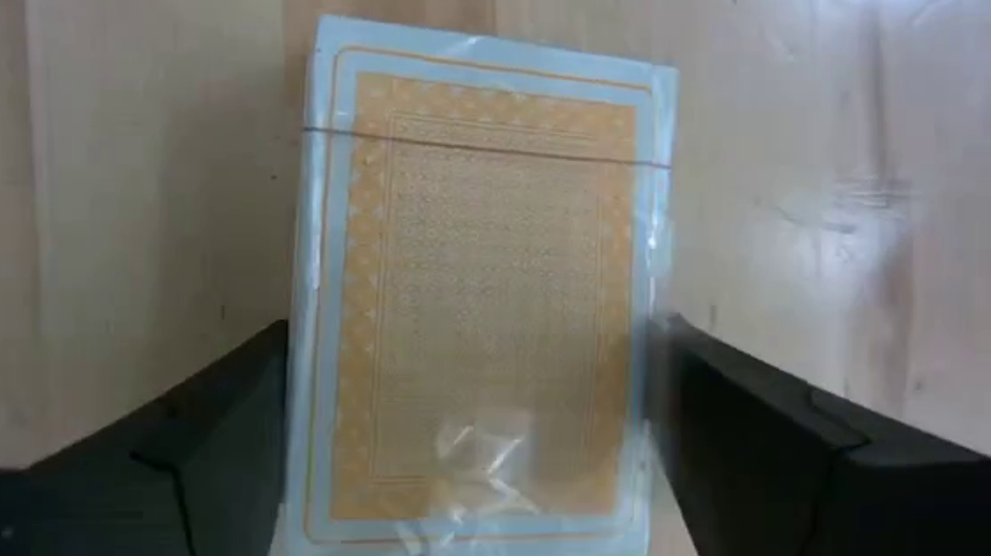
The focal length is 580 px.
In the camera picture, the jaws need to travel toward the flat orange-patterned card box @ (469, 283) by going up.
The sideways correction needed to align the end effector with the flat orange-patterned card box is 0.4 centimeters left.
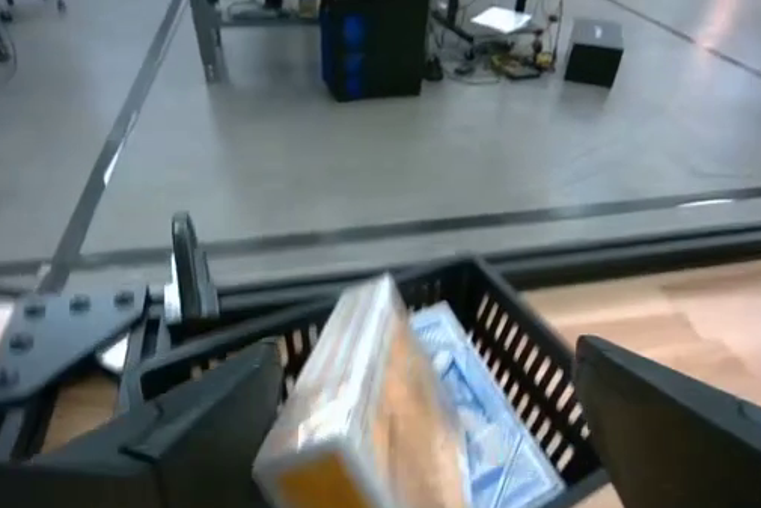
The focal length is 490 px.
The sideways correction needed to align the end effector with the black basket @ (504, 318) is 4.4 centimeters right.
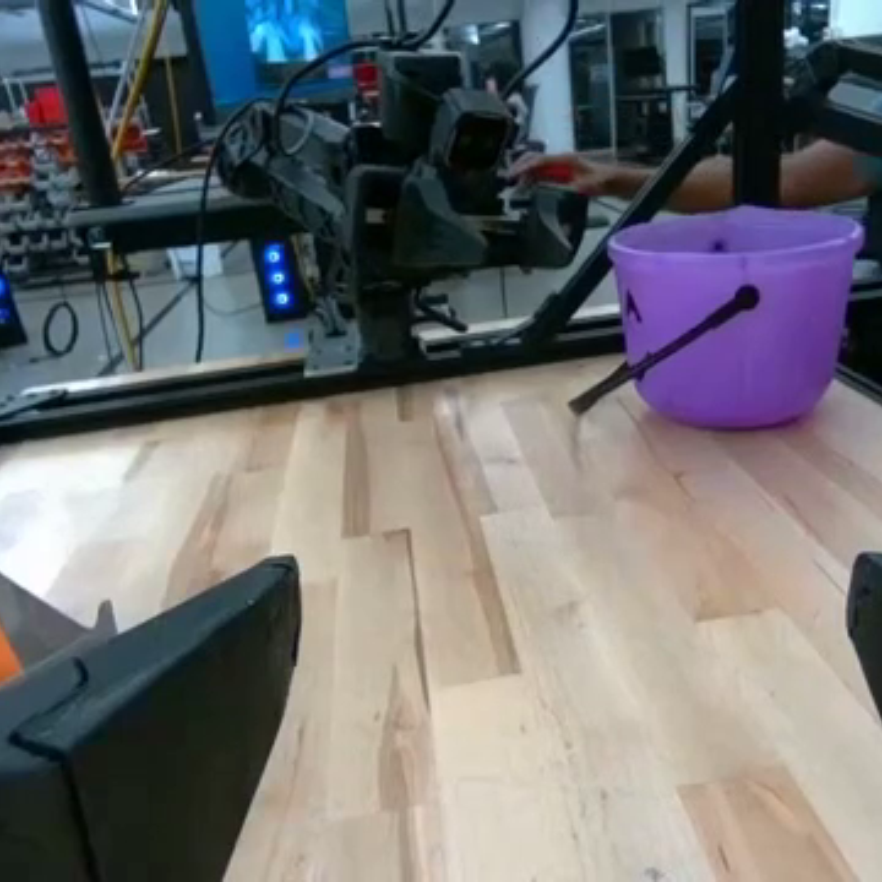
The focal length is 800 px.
The sideways correction needed to align the end effector with the purple bucket @ (733, 305) is 13.6 centimeters right.
